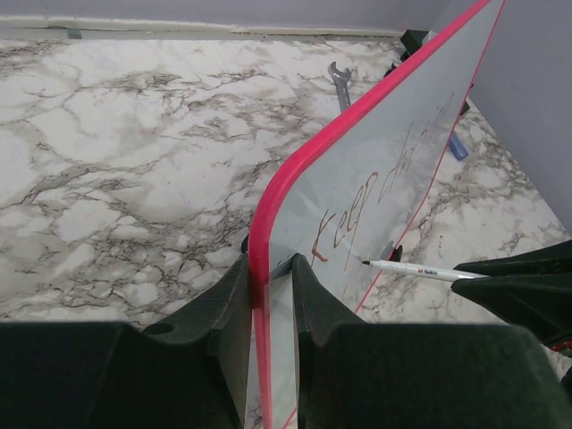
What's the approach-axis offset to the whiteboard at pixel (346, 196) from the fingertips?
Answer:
Counting only the direction the gripper points, the whiteboard is ahead of the jaw tips by 3.9 cm.
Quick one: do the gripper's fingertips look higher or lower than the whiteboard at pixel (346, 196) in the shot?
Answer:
In the shot, the gripper's fingertips appear lower than the whiteboard at pixel (346, 196).
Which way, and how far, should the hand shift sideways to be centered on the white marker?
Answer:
Centering the tool tip on the white marker calls for a sideways translation of 9.7 cm right.
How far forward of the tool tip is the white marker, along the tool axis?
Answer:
In the gripper's forward direction, the gap from the tips to the white marker measures 7.5 cm.
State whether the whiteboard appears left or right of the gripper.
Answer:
Horizontally, the whiteboard is offset from the gripper to the right.
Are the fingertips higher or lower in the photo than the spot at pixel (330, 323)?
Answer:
The fingertips are higher in the photo.
